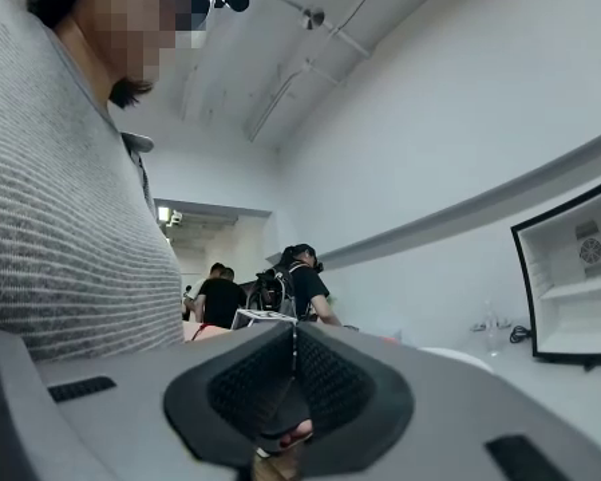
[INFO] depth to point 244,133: 2.423 m
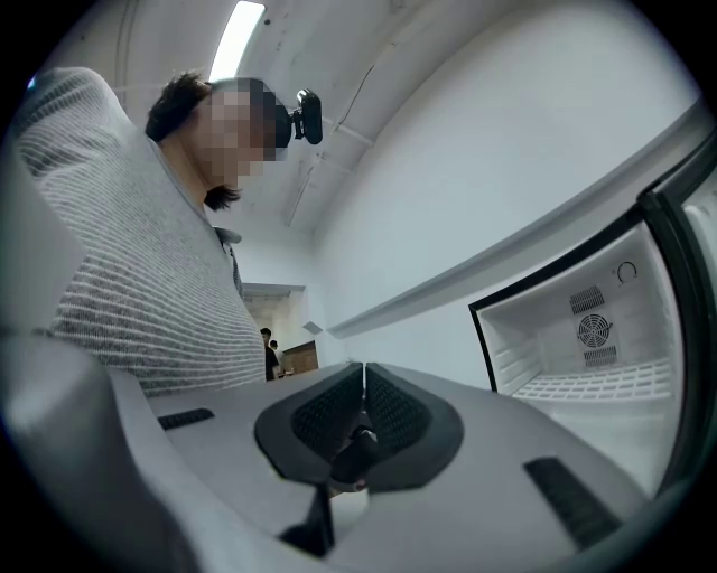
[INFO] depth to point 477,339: 0.789 m
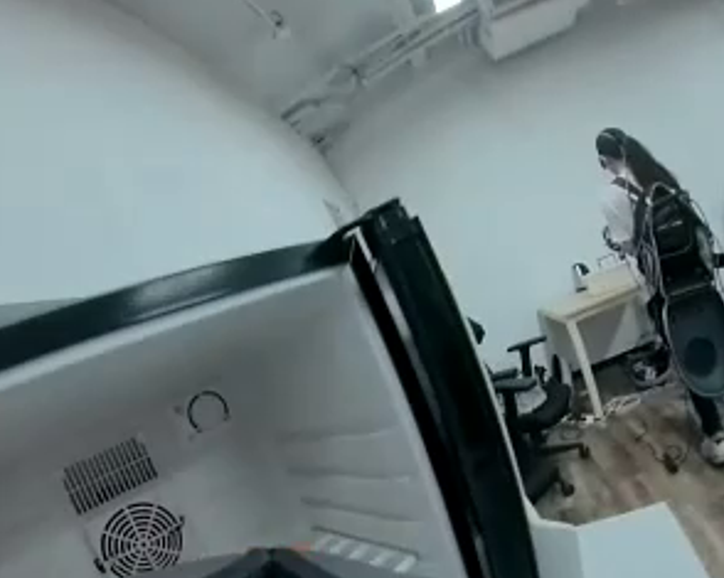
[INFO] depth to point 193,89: 1.674 m
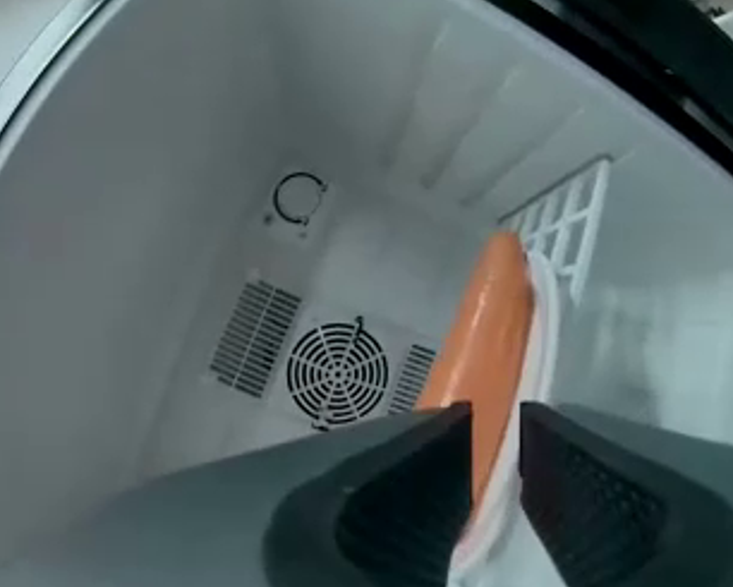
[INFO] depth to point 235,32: 0.179 m
